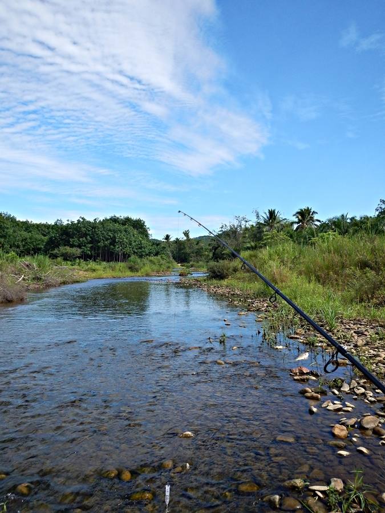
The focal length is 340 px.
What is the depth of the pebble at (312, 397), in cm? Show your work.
Edges: (303, 395), (320, 397)
True size ~ 23.9 cm
Size in the image = sqrt((320 - 303)**2 + (397 - 395)**2) = 17 px
Depth = focal length * true size / size in the image = 340 * 23.9 / 17 = 478.0 cm
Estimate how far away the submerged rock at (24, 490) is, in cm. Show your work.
Edges: (15, 489), (31, 489)
True size ~ 13.9 cm
Size in the image = 31 - 15 = 16 px
Depth = focal length * true size / size in the image = 340 * 13.9 / 16 = 295.4 cm
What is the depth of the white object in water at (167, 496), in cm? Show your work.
Edges: (167, 483), (166, 512)
True size ~ 24.5 cm
Size in the image = sqrt((167 - 166)**2 + (512 - 483)**2) = 29 px
Depth = focal length * true size / size in the image = 340 * 24.5 / 29 = 287.2 cm
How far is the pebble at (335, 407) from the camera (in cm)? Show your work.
Edges: (326, 407), (342, 407)
True size ~ 21.0 cm
Size in the image = 342 - 326 = 16 px
Depth = focal length * true size / size in the image = 340 * 21.0 / 16 = 446.2 cm
